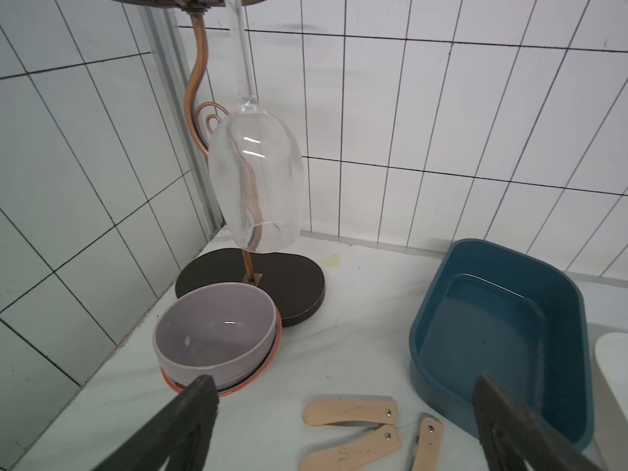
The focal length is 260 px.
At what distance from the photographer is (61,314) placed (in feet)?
1.125

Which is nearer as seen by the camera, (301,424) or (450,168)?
(301,424)

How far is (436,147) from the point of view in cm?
38.4

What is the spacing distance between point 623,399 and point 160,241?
65.4 centimetres

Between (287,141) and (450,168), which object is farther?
(450,168)

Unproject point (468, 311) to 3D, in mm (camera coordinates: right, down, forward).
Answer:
(217, 100, 352)

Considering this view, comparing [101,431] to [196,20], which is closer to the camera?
[196,20]

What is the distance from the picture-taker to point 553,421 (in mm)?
245

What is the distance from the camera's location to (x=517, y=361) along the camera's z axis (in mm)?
299

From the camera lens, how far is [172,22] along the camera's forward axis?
40.7cm

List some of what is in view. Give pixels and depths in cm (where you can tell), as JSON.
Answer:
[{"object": "wine glass", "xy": [254, 183]}, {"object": "lilac bowl", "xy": [213, 330], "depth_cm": 31.4}, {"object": "peach knives", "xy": [350, 411], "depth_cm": 27.0}, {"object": "blue box", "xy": [499, 327], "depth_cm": 33.3}]

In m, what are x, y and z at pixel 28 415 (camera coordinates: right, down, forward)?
(-0.300, 0.179, 0.311)

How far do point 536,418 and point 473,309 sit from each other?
13.29 inches

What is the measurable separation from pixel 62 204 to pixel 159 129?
0.172 metres

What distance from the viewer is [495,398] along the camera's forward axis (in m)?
0.075

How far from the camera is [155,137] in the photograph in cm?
43.6

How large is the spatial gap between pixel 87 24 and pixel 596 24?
57.3 cm

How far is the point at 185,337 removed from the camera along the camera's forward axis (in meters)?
0.298
